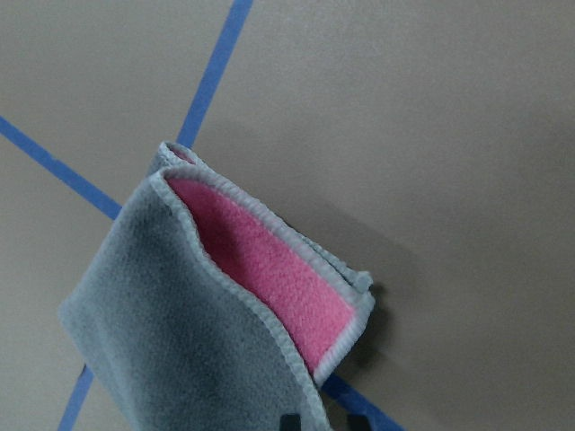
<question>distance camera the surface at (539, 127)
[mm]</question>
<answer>That's 141 mm.</answer>
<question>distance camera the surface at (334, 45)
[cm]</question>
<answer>Looks like 17.2 cm.</answer>
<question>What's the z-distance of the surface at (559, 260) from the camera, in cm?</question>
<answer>The surface at (559, 260) sits about 14.0 cm away.</answer>
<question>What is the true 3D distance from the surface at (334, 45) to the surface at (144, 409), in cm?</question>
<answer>The distance is about 18.1 cm.</answer>
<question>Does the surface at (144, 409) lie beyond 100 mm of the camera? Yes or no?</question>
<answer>Yes</answer>
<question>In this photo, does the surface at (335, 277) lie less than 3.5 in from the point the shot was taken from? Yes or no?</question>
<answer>No</answer>
